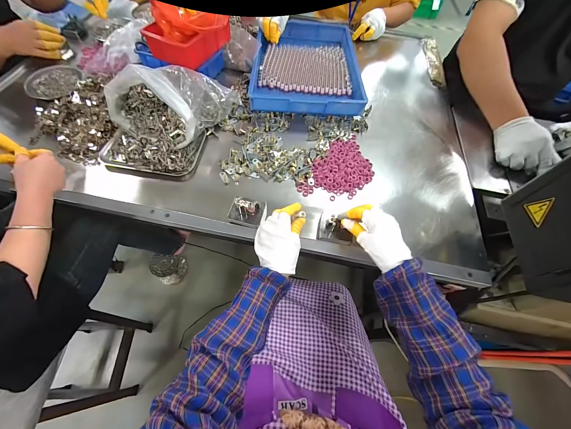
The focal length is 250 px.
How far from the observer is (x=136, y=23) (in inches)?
26.95

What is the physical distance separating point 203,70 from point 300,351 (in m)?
0.71

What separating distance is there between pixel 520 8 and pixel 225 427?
1.07 metres

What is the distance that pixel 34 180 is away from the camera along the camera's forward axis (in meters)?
0.41

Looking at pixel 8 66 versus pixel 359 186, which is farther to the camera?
pixel 8 66

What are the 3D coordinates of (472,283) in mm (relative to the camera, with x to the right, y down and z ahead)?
(347, 128, 457)

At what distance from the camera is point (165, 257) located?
1.11 metres

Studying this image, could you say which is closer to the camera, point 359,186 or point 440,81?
point 359,186

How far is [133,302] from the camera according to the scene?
1.21 meters

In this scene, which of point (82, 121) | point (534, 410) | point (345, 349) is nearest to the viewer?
point (345, 349)

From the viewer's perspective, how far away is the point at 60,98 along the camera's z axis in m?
0.60

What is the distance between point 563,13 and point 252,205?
3.006ft

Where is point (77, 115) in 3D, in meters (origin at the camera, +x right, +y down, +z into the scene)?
(-0.471, -0.225, 0.557)

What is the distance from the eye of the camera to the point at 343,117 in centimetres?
63.6

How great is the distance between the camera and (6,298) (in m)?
0.34

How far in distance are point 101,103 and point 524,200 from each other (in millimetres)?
877

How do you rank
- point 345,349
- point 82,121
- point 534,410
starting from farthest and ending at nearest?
point 534,410
point 82,121
point 345,349

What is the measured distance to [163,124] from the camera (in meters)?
0.58

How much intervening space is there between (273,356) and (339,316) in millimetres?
176

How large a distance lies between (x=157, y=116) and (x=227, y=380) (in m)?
0.57

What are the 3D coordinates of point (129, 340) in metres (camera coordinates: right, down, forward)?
(-0.589, 0.475, 0.929)

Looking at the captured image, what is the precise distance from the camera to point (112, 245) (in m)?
0.69

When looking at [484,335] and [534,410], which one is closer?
[484,335]
